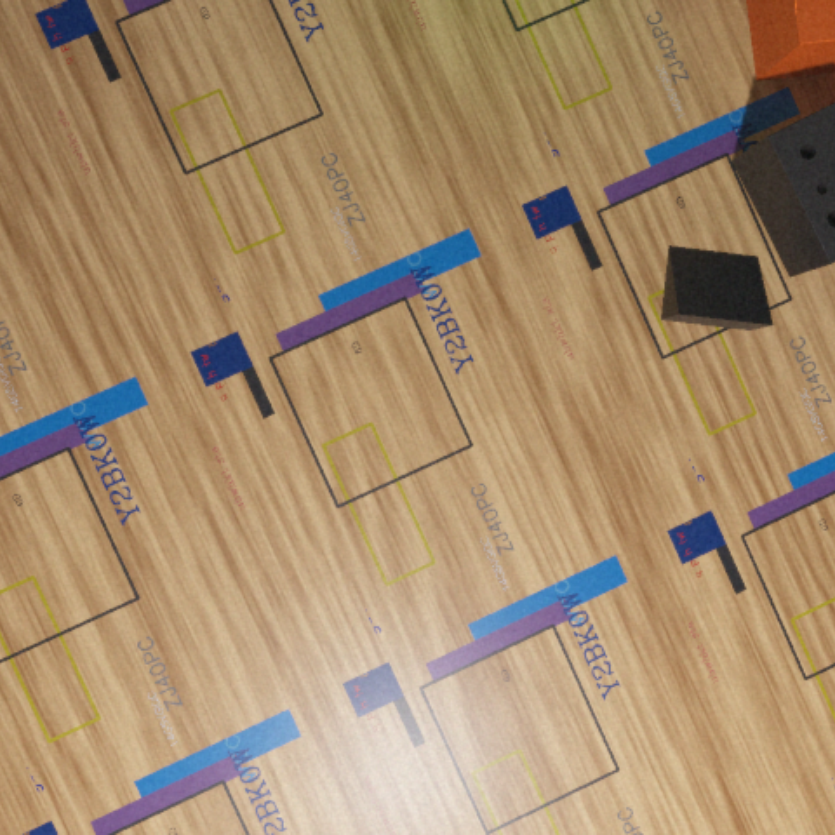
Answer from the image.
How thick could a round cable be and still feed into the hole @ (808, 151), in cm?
0.8 centimeters
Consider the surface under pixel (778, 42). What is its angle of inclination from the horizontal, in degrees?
90°
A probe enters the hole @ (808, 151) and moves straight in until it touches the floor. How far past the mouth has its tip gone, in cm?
1.0 centimeters
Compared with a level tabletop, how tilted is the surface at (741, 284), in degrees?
36°
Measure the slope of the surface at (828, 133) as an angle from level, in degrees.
0°
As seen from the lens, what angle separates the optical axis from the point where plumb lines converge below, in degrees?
4°
